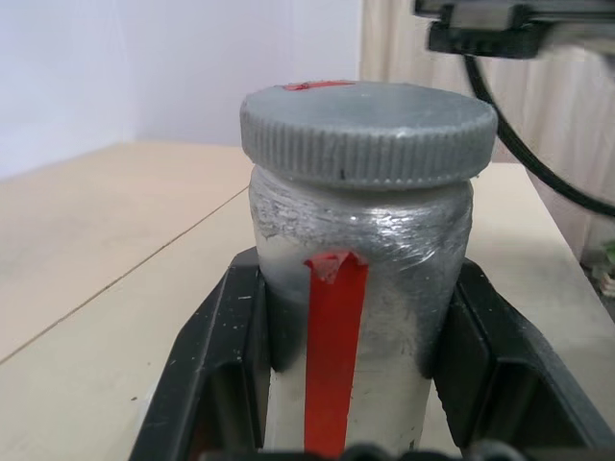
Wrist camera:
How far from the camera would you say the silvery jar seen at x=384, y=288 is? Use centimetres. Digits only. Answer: 6.2
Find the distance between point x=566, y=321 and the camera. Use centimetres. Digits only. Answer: 24.6
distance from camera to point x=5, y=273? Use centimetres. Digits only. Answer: 31.6
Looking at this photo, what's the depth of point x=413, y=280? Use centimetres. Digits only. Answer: 6.2
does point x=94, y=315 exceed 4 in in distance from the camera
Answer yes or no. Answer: Yes
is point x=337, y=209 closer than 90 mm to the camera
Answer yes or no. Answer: Yes
